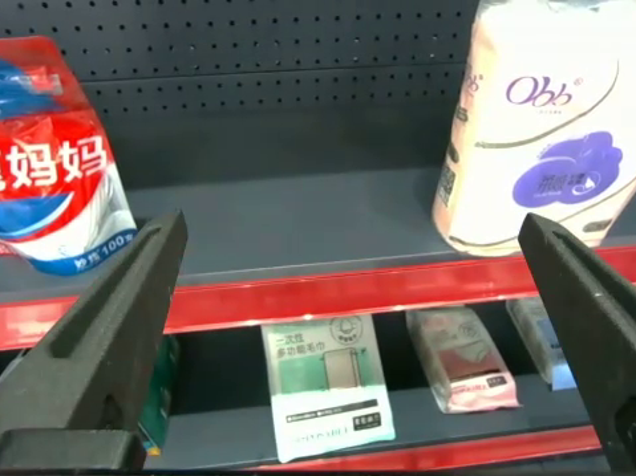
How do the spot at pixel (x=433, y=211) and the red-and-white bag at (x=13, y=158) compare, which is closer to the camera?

The red-and-white bag at (x=13, y=158).

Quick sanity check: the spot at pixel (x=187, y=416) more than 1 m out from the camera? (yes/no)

No.

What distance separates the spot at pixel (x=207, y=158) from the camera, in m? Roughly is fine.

0.49 m.

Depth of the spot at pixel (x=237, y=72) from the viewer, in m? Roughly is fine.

0.53 m.

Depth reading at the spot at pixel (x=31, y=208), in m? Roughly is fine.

0.32 m.

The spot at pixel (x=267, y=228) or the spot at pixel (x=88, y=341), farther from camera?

The spot at pixel (x=267, y=228).

